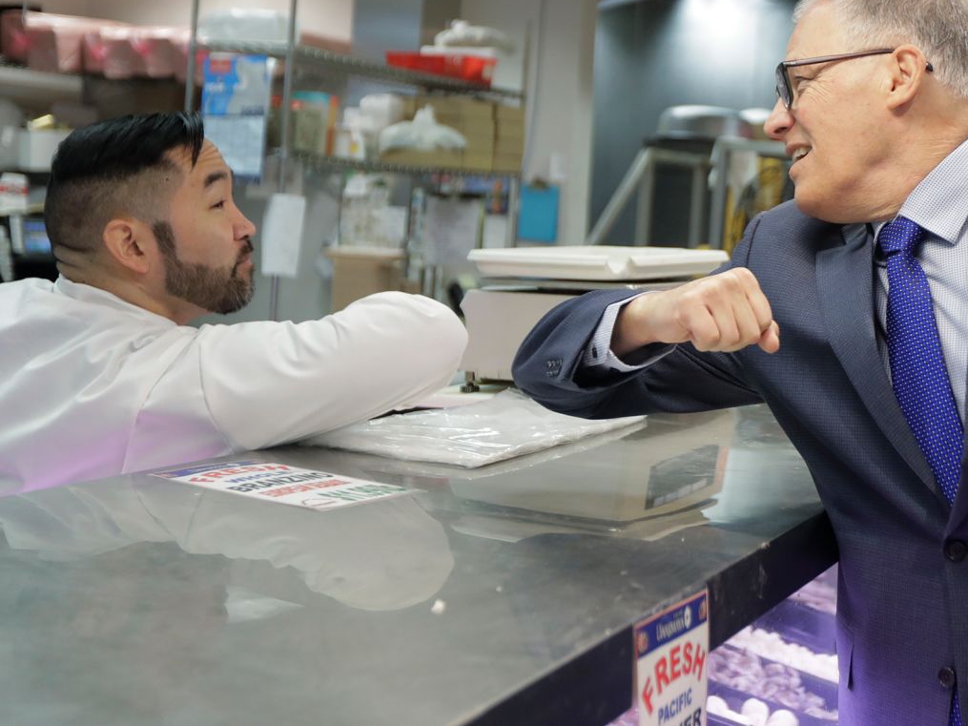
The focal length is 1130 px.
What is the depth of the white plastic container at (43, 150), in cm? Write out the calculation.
Opposite edges: (18, 133), (69, 133)
True span ≈ 29.6 cm
Span in pixels = 69 - 18 = 51 px
Depth = focal length × true span / span in pixels = 1130 × 29.6 / 51 = 655.8 cm
